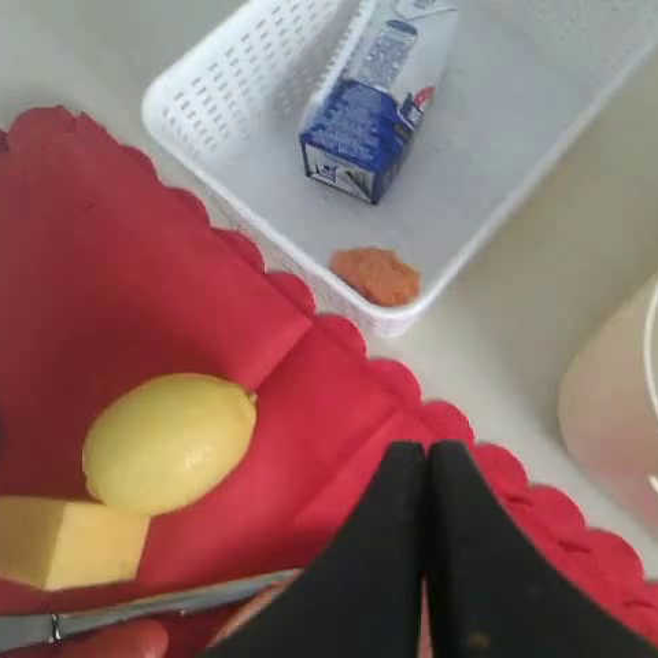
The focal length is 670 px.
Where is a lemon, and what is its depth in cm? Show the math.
Location: (173, 437)
Endpoints: (136, 388), (202, 495)
Size in pixels = √((202 − 136)² + (495 − 388)²) = 126 px
Actual size ≈ 5.4 cm
Depth = focal length × actual size ÷ size in pixels = 670 × 5.4 ÷ 126 = 28.7 cm
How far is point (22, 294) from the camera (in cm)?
33.8
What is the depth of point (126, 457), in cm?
27.8
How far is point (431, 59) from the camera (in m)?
0.343
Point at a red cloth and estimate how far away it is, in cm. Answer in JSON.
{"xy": [115, 288], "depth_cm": 33.9}
